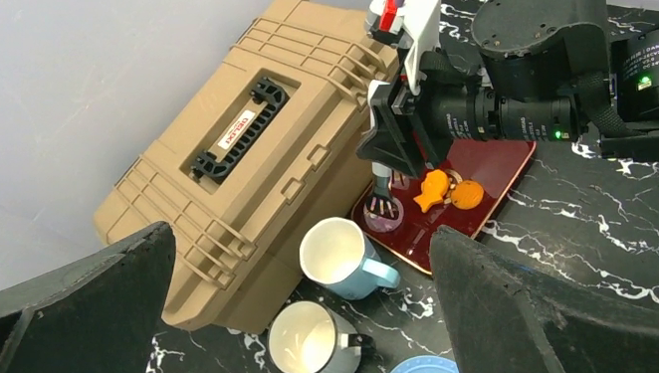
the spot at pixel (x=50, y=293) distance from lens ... 3.2 in
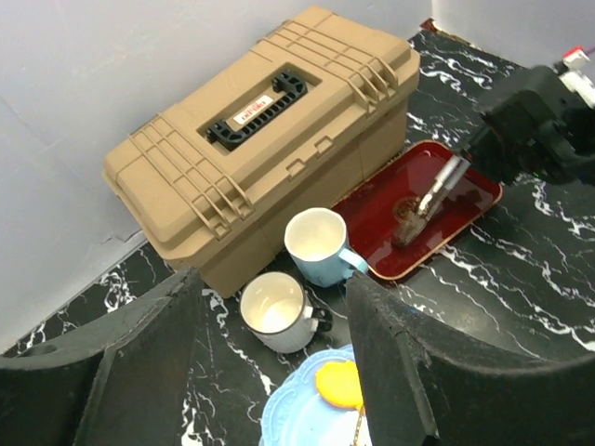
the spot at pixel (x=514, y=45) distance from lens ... 31.5 in
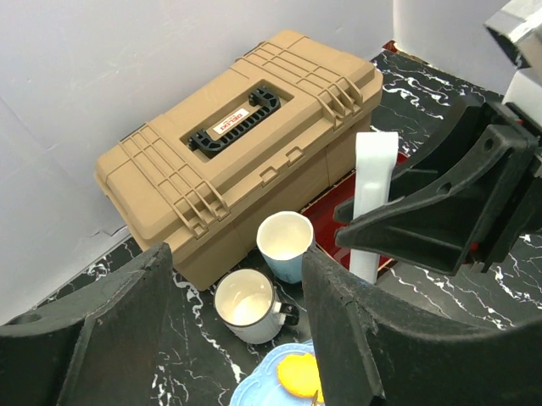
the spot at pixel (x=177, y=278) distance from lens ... 25.9 in
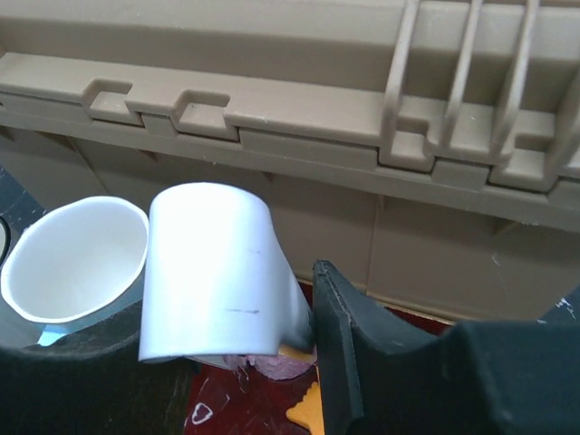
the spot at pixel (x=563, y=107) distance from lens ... 5.0 in
